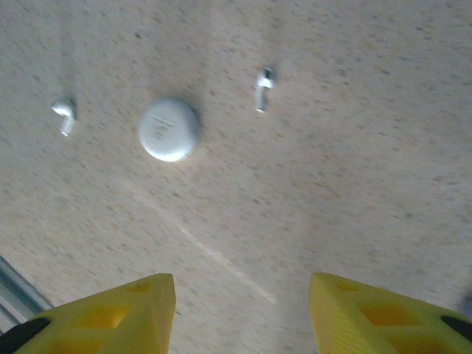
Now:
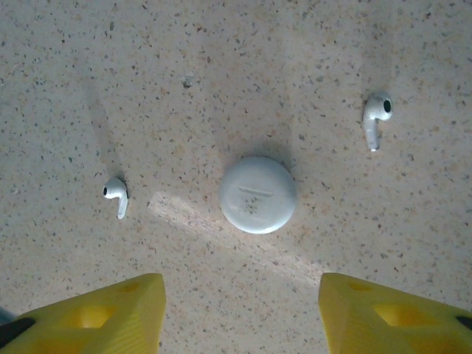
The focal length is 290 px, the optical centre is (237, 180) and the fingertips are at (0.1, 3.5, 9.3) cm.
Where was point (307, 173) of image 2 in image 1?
[212, 122]
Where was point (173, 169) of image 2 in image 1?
[114, 101]
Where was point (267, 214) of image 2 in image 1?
[169, 141]
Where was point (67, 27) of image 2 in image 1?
out of view
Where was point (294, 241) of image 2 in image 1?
[192, 177]
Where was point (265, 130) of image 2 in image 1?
[186, 82]
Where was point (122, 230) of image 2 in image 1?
[63, 146]
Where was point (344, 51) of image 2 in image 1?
[252, 33]
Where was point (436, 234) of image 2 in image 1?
[295, 189]
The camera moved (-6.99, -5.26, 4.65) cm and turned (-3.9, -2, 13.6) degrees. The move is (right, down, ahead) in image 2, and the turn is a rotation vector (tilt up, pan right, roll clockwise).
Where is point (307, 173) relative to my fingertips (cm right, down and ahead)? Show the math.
Match in image 1: (212, 122)
Lens distortion: small
Corrected for the turn = (212, 122) rotated by (3.9, 2, -13.6) degrees = (206, 108)
Parallax in x = 206 - 307 = -101 px
Pixels from centre = 206 - 237 = -31 px
Depth = (focal length · move right - pixels from centre · move ahead) / parallax = (290 · (-6.99) - (-31) · 4.65) / (-101) = (-2027.1 - (-144.15)) / (-101) = -1882.95 / (-101) = 18.6 cm
Right of the camera = (x - centre x) · depth / focal length = (307 - 237) · 18.6 / 290 = 4.5 cm
Down from the camera = (y - centre y) · depth / focal length = (173 - 180) · 18.6 / 290 = -0.4 cm
From the fingertips = (right, down, depth) - fingertips = (4.5, -0.4, 18.6) - (0.1, 3.5, 9.3) = (4.4, -3.9, 9.3) cm
Between the fingers? no
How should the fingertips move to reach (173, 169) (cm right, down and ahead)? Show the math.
Match in image 1: (114, 101)
Lens distortion: small
Corrected for the turn = (114, 101) rotated by (3.9, 2, -13.6) degrees = (106, 111)
Parallax in x = 106 - 173 = -67 px
Pixels from centre = 106 - 237 = -131 px
Depth = (focal length · move right - pixels from centre · move ahead) / parallax = (290 · (-6.99) - (-131) · 4.65) / (-67) = (-2027.1 - (-609.15)) / (-67) = -1417.95 / (-67) = 21.2 cm
Right of the camera = (x - centre x) · depth / focal length = (173 - 237) · 21.2 / 290 = -4.7 cm
Down from the camera = (y - centre y) · depth / focal length = (169 - 180) · 21.2 / 290 = -0.8 cm
From the fingertips = (right, down, depth) - fingertips = (-4.7, -0.8, 21.2) - (0.1, 3.5, 9.3) = (-4.8, -4.3, 11.9) cm
Between the fingers? no
